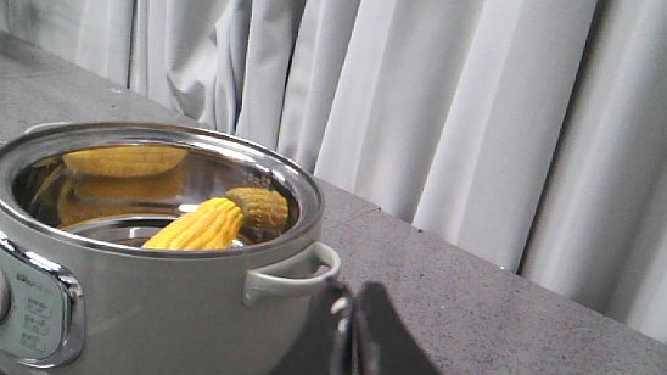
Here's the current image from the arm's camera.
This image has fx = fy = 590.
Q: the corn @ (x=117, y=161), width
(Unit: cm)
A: 2.7
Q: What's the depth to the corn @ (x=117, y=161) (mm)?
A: 523
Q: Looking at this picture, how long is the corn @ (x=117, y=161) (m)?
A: 0.098
